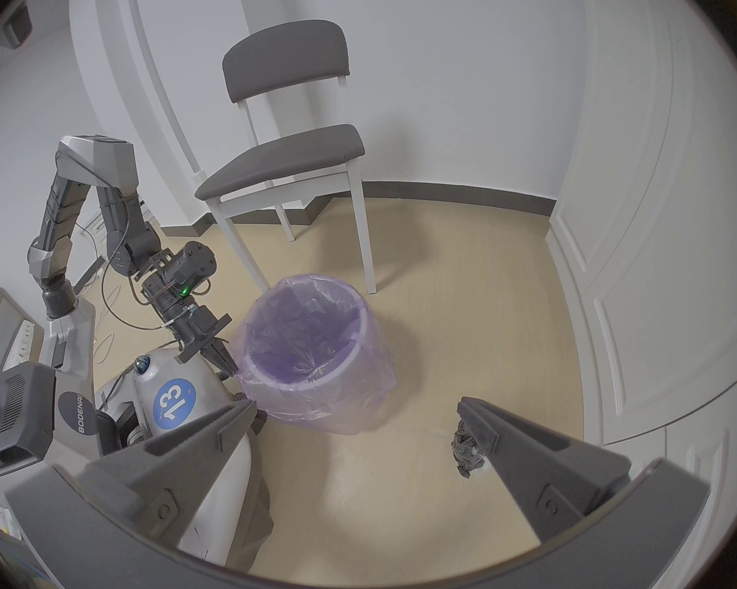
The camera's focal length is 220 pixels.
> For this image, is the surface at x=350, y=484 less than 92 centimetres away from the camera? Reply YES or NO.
YES
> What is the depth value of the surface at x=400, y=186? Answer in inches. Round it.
About 41 inches.
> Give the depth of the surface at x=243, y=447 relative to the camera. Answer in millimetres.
That's 262 millimetres.
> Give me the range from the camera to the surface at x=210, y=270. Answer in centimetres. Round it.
It's 27 centimetres away.
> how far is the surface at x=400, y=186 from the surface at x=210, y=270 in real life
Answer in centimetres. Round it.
That's roughly 99 centimetres.
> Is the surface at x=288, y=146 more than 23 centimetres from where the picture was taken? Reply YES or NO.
YES
